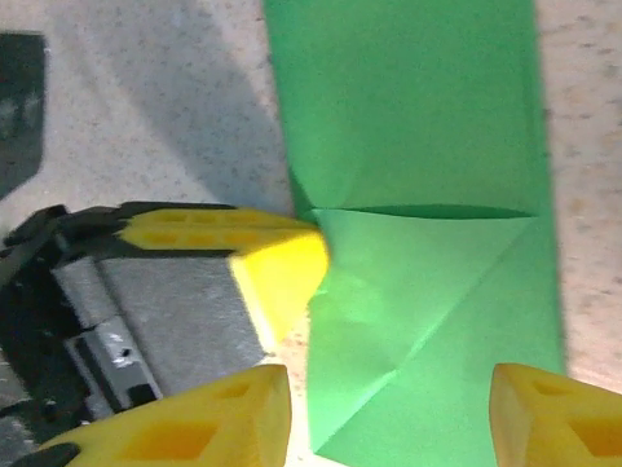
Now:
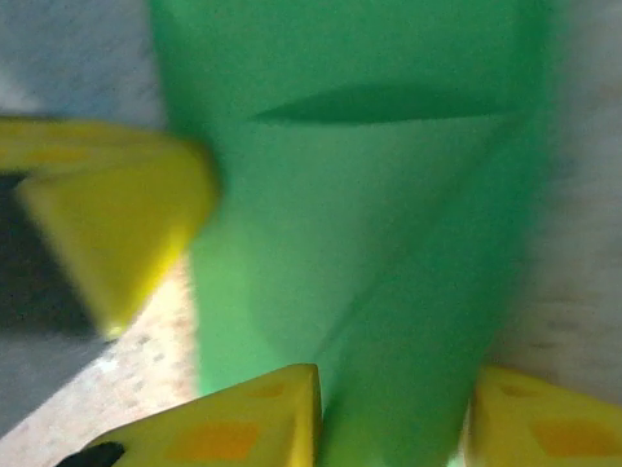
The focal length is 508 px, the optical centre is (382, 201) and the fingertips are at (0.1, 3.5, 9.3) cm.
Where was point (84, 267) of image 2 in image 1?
[259, 310]
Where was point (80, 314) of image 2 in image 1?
[256, 341]
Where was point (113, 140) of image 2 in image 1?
[267, 224]
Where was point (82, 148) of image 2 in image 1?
[250, 229]
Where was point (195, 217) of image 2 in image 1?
[317, 276]
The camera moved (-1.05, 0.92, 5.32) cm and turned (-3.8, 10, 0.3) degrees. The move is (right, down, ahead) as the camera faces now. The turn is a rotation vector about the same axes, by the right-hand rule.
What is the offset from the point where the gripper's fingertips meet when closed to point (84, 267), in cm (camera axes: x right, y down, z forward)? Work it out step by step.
Match in image 1: (259, 310)
Lens distortion: small
Corrected for the turn = (259, 310) rotated by (3.8, -10, -0.3) degrees = (163, 281)
Parallax in x = 163 − 84 = 79 px
Pixels from centre = 163 − 382 = -219 px
Depth = (focal length × move right − pixels from centre × move ahead) / parallax = (508 × (-1.05) − (-219) × 5.32) / 79 = (-533.4 − (-1165.08)) / 79 = 631.68 / 79 = 8.0 cm
Right of the camera = (x − centre x) × depth / focal length = (84 − 382) × 8.0 / 508 = -4.7 cm
Down from the camera = (y − centre y) × depth / focal length = (267 − 201) × 8.0 / 508 = 1.0 cm
From the fingertips = (right, down, depth) − fingertips = (-4.7, 1.0, 8.0) − (0.1, 3.5, 9.3) = (-4.8, -2.5, -1.3) cm
Between the fingers? no
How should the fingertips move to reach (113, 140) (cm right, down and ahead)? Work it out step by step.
Match in image 1: (267, 224)
Lens distortion: small
Corrected for the turn = (267, 224) rotated by (3.8, -10, -0.3) degrees = (169, 191)
Parallax in x = 169 − 113 = 56 px
Pixels from centre = 169 − 382 = -213 px
Depth = (focal length × move right − pixels from centre × move ahead) / parallax = (508 × (-1.05) − (-213) × 5.32) / 56 = (-533.4 − (-1133.16)) / 56 = 599.76 / 56 = 10.7 cm
Right of the camera = (x − centre x) × depth / focal length = (113 − 382) × 10.7 / 508 = -5.7 cm
Down from the camera = (y − centre y) × depth / focal length = (140 − 201) × 10.7 / 508 = -1.3 cm
From the fingertips = (right, down, depth) − fingertips = (-5.7, -1.3, 10.7) − (0.1, 3.5, 9.3) = (-5.8, -4.8, 1.4) cm
Between the fingers? no
